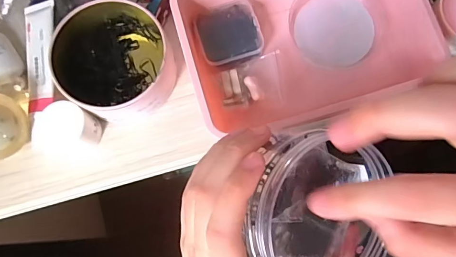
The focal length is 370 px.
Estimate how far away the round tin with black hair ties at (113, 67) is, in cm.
32.5
